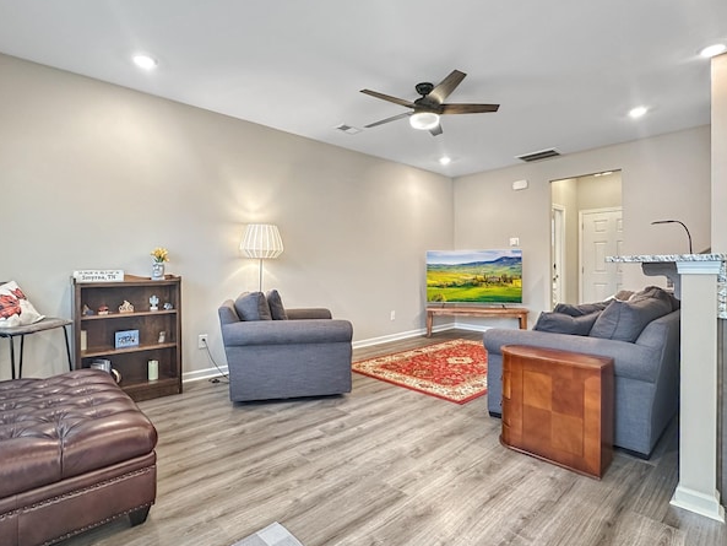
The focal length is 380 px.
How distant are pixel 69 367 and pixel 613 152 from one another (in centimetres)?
660

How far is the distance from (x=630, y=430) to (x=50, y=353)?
426cm

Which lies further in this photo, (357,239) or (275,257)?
(357,239)

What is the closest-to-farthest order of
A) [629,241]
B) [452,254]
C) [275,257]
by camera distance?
1. [275,257]
2. [629,241]
3. [452,254]

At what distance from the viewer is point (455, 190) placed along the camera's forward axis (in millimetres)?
7026

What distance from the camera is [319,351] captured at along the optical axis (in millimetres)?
3269

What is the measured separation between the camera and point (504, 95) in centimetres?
372

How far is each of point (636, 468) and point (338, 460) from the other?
171cm

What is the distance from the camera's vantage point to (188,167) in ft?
12.8

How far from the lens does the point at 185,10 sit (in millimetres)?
2481

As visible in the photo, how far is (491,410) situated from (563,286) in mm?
4659

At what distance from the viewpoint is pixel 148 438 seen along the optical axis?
1.70 metres

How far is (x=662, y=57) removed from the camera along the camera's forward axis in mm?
3034

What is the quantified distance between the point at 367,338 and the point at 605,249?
174 inches

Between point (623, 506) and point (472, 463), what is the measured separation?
0.74m

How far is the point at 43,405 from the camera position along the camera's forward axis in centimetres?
183

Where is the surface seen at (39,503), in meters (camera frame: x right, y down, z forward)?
(-1.22, 0.87, 1.44)

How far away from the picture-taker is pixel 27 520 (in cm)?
141

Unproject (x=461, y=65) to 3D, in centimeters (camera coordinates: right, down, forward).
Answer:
(79, -168, 315)

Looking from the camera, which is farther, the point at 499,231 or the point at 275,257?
the point at 499,231

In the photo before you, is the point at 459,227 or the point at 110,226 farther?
the point at 459,227

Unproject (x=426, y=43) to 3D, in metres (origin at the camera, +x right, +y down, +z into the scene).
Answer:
(0.46, -1.68, 2.85)

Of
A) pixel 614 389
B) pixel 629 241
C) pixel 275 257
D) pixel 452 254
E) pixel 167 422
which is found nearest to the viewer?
pixel 614 389
